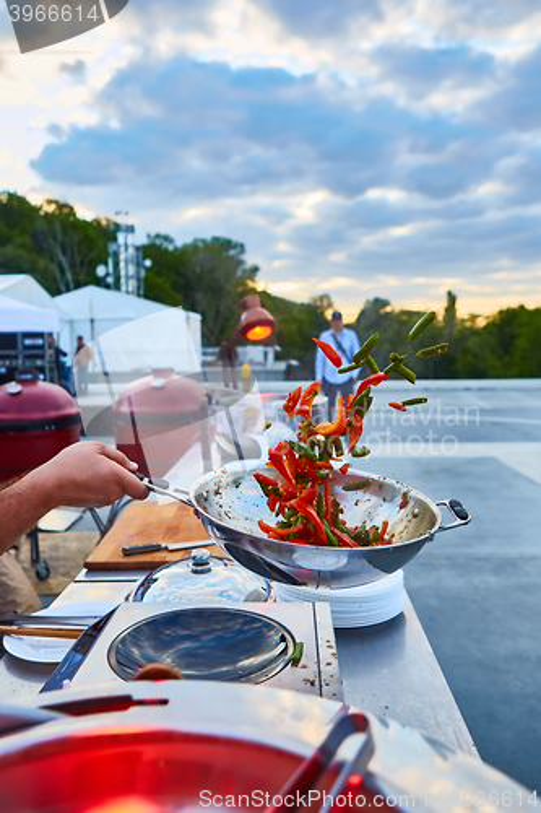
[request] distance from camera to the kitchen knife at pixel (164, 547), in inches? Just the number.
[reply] 69.1
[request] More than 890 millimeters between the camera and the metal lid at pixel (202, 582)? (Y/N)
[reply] Y
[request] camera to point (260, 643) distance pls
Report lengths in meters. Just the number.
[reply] 0.942
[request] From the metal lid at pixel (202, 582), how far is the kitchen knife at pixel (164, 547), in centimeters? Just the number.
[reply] 54.6
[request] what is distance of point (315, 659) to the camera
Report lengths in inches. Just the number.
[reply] 36.1
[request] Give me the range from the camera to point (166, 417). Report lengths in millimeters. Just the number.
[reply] 2395
